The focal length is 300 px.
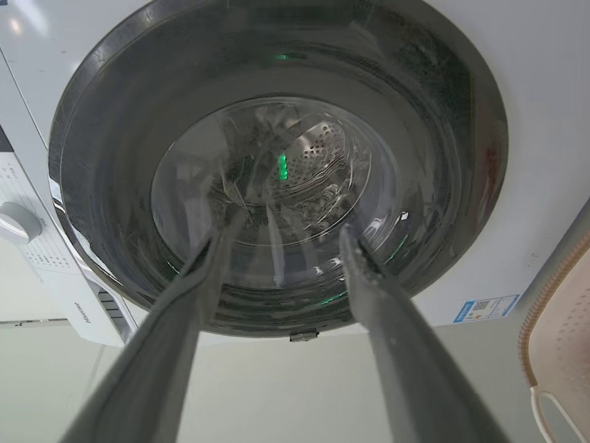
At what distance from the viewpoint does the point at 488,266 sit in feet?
1.667

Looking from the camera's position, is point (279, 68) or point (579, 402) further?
point (579, 402)

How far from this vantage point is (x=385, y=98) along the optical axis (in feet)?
0.893

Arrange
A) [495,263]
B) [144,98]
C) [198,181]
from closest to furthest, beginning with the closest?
[144,98] < [198,181] < [495,263]

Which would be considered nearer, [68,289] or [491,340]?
[68,289]

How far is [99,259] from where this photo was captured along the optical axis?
353 mm

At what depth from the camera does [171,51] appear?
22.2 cm

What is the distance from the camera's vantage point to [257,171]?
0.379 m

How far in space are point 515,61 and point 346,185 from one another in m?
0.218

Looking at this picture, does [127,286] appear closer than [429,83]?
No

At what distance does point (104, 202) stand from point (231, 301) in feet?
0.764

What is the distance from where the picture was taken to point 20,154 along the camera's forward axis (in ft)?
1.046

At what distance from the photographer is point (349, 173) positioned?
15.24 inches

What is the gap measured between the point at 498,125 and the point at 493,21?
9.7cm

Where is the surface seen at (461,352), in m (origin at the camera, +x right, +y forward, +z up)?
(0.402, 0.745, -0.317)

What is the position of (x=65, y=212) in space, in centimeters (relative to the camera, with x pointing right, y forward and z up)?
(-24.8, 31.0, 1.0)

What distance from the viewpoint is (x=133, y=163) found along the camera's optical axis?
28.4 cm

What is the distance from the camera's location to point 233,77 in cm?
24.3

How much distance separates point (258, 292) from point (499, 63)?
41.6 cm

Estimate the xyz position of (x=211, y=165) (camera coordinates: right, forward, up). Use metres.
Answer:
(-0.099, 0.352, 0.066)

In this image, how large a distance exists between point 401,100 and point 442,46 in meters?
0.051

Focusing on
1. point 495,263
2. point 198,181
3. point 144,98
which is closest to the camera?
point 144,98

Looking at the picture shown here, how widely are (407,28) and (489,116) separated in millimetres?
125
